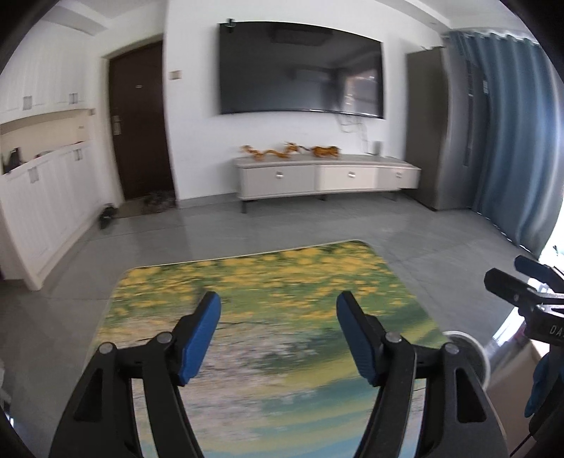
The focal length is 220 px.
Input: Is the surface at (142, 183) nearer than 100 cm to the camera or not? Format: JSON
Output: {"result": false}
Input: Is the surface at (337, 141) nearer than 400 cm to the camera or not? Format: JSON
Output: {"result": true}
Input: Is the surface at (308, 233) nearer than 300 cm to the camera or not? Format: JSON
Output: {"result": true}
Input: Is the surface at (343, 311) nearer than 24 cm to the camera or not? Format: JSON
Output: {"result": true}
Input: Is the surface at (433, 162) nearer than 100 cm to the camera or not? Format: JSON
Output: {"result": false}
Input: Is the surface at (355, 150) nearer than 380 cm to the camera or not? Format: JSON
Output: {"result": true}
